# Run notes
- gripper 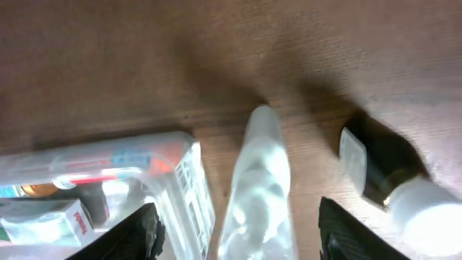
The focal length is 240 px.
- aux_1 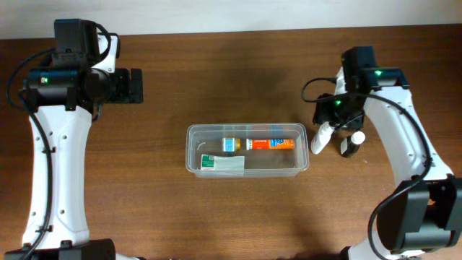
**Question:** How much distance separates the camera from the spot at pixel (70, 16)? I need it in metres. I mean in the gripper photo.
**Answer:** 0.214 m

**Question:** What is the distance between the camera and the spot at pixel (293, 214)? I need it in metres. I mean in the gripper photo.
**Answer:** 0.242 m

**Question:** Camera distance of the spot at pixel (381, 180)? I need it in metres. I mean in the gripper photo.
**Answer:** 0.135 m

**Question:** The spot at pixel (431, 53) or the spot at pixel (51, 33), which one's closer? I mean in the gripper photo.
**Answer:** the spot at pixel (431, 53)

